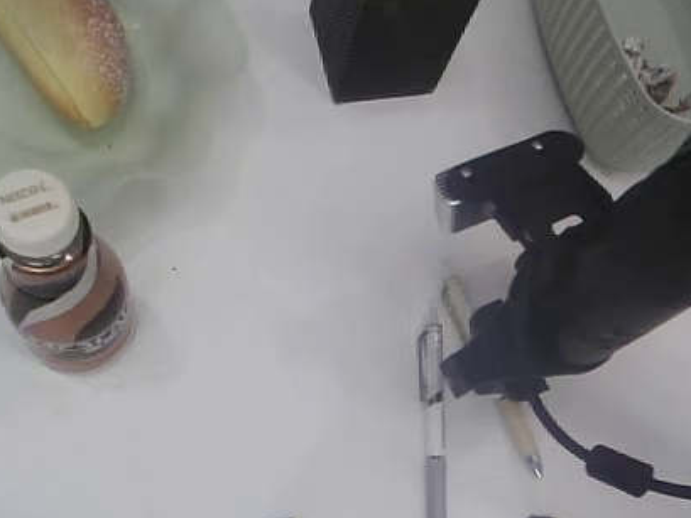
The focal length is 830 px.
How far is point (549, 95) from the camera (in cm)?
59.2
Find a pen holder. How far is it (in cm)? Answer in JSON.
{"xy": [387, 34], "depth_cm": 48.4}
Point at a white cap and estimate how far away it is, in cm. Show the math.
Location: (34, 218)
Edges: (12, 174), (53, 257)
Span in pixels = sqrt((53 - 12)^2 + (257 - 174)^2) = 93 px
Physical span: about 3.5 cm
Distance from the camera = focal length * physical span / span in pixels = 830 * 3.5 / 93 = 31.2 cm
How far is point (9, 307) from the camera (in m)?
0.386
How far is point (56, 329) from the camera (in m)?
0.391
